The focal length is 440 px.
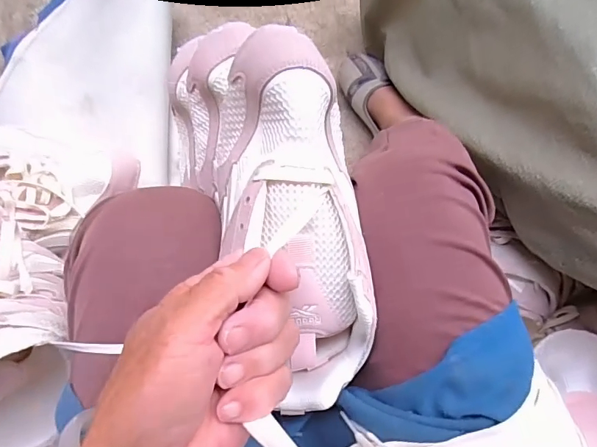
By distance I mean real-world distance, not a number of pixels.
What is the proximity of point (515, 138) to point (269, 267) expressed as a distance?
39.6 cm

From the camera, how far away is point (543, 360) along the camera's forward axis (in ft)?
1.798

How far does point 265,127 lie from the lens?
26.6 centimetres

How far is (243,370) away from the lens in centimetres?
19.8

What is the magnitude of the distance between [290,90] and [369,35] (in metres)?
0.524

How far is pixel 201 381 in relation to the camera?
0.579 feet

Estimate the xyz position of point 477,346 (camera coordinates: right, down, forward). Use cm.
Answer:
(10.7, 7.3, 26.2)

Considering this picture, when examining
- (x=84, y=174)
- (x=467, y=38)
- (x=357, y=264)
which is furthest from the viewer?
(x=467, y=38)

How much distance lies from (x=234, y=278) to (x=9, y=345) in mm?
176

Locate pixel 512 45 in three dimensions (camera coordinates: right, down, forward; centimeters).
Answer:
(24.3, -20.2, 50.0)

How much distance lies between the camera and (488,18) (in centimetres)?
52.0

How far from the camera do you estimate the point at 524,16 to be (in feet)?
1.588

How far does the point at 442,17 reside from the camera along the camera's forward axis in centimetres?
56.9

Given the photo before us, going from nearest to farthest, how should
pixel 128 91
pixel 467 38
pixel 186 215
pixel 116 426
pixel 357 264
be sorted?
pixel 116 426 < pixel 357 264 < pixel 186 215 < pixel 467 38 < pixel 128 91

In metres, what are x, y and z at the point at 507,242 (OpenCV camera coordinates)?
(0.273, 0.025, 0.574)

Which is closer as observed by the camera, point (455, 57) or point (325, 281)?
point (325, 281)

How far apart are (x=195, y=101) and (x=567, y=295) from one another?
0.540 meters

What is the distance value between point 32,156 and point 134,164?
0.337 feet

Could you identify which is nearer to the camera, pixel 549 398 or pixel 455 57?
pixel 549 398

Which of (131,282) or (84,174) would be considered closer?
(131,282)

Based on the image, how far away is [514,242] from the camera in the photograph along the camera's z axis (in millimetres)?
572

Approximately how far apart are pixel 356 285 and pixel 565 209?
11.88 inches

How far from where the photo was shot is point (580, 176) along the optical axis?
0.437 metres
